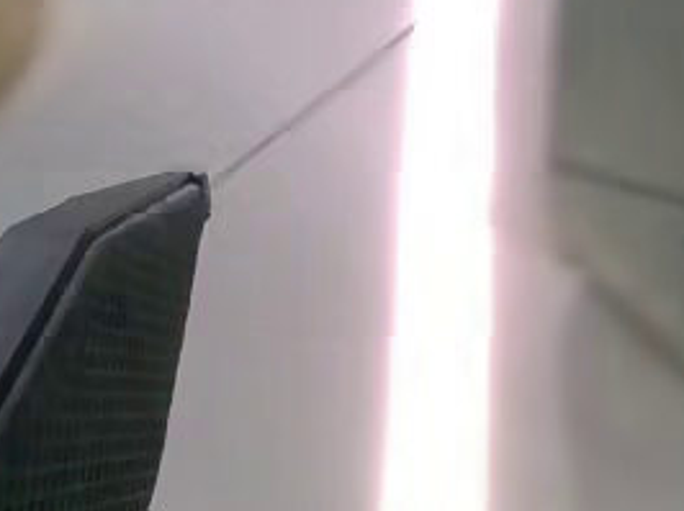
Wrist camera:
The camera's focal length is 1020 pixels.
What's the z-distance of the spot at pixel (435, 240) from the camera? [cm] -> 31.1 centimetres
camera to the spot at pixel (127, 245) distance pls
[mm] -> 84 millimetres
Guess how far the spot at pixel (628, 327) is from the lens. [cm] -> 28.0 centimetres
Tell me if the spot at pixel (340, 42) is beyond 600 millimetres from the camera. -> no
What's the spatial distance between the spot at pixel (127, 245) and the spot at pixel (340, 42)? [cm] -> 29.0 centimetres
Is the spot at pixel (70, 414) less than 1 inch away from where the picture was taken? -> no
